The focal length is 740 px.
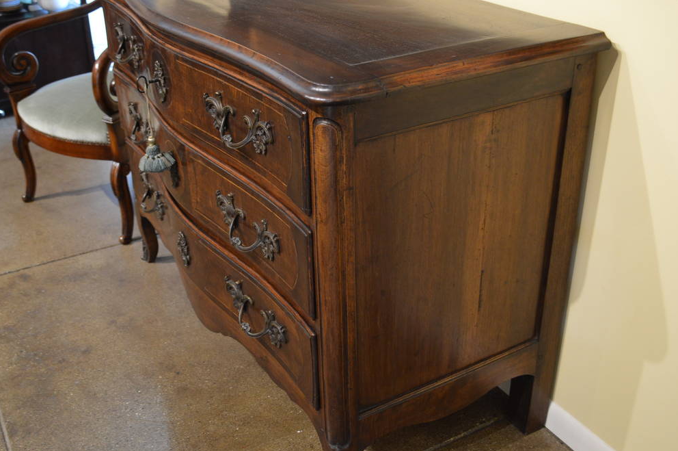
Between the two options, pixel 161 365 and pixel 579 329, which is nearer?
pixel 579 329

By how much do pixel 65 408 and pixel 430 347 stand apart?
101 centimetres

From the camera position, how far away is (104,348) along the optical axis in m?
2.12

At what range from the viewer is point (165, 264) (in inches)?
100

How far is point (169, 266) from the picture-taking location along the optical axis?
2.53 metres

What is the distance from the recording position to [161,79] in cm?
166

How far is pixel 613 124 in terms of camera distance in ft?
4.58

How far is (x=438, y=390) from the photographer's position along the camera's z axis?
1542mm

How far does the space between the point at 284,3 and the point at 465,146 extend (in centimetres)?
56

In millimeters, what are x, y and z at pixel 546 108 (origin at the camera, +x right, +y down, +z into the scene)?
(374, -211, 1360)

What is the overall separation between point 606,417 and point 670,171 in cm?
59

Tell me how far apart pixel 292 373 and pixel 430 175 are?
0.52 meters

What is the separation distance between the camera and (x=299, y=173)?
4.08 ft

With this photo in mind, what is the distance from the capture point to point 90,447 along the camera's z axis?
1771 mm

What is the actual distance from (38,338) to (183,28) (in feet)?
3.84

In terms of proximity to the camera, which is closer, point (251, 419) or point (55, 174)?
point (251, 419)

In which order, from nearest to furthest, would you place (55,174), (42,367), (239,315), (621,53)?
(621,53), (239,315), (42,367), (55,174)

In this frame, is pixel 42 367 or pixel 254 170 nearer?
pixel 254 170

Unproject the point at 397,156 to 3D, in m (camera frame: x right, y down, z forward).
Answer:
(0.10, -0.11, 1.23)

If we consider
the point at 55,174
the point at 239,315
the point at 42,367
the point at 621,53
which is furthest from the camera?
the point at 55,174

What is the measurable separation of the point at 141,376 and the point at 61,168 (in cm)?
156

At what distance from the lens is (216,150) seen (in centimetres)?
153

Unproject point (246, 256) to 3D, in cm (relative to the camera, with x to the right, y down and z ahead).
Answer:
(-20, 7, 157)
